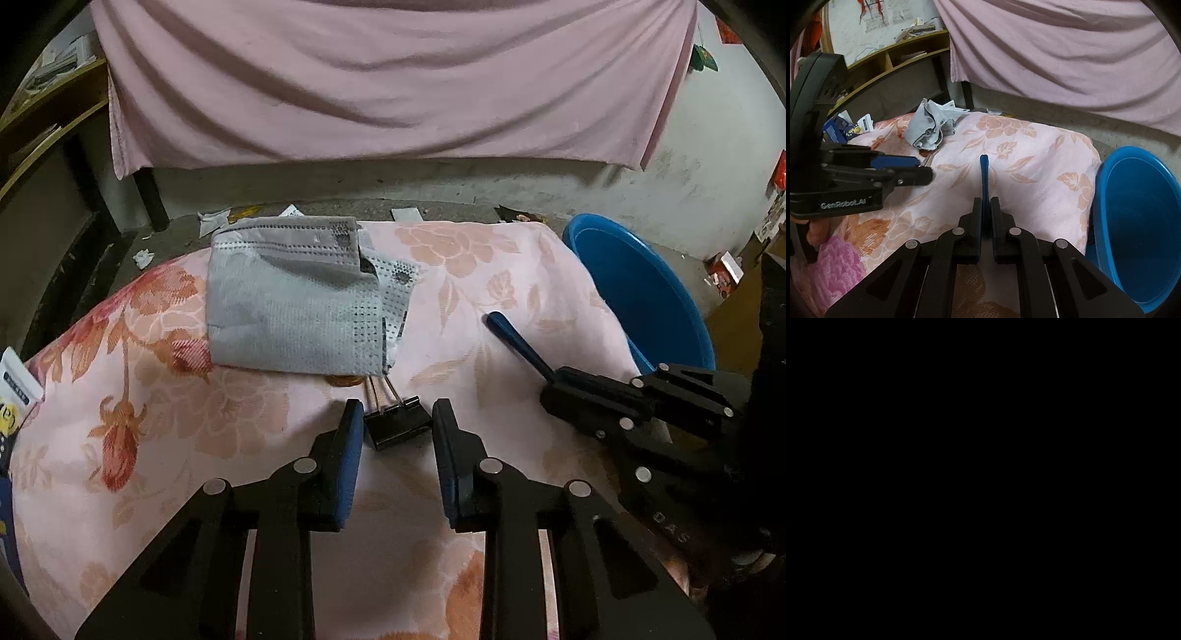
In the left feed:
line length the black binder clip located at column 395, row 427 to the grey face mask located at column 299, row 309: 5.8 cm
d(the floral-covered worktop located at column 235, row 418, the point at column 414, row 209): 98.3 cm
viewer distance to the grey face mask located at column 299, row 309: 10.8 cm
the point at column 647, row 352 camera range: 33.8 cm
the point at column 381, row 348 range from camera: 10.4 cm
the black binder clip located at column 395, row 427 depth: 11.4 cm
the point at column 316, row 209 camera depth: 92.3 cm
